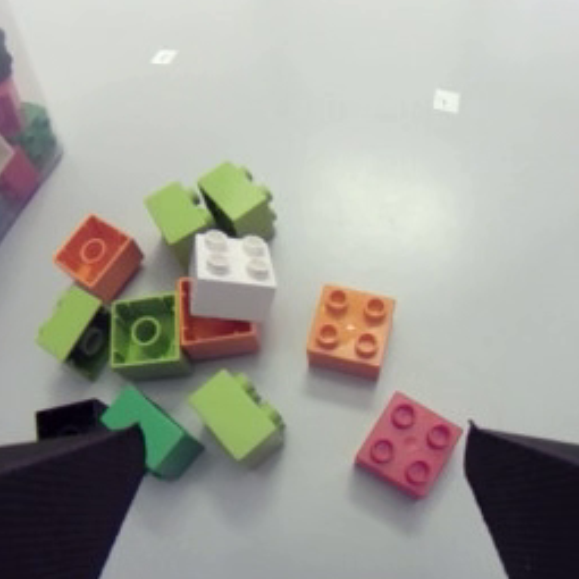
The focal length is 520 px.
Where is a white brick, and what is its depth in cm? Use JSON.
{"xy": [230, 262], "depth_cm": 20.0}
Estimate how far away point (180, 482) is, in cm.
20.8
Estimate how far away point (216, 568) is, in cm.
19.2
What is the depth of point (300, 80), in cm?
30.2
